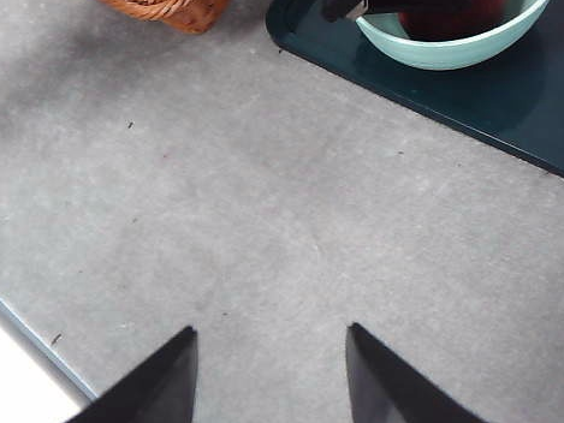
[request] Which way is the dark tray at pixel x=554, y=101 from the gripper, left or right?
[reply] Right.
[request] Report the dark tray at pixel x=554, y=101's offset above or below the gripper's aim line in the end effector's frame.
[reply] Up: 2.0cm.
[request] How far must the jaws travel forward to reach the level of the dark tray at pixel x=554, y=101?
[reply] 20.4cm.
